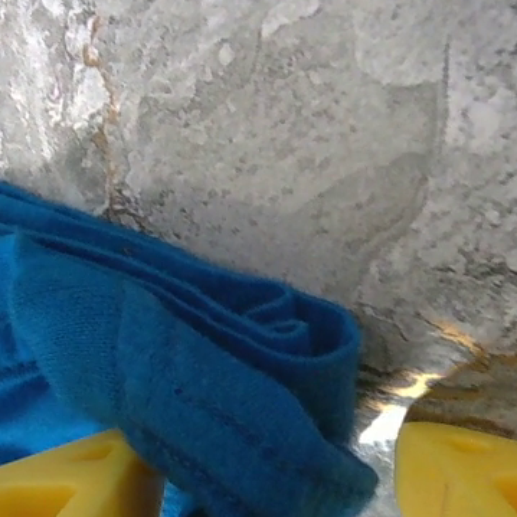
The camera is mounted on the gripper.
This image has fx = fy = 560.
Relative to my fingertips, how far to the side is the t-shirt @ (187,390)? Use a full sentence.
The lateral shift required before the jaws line up with the t-shirt @ (187,390) is 13 mm to the left.
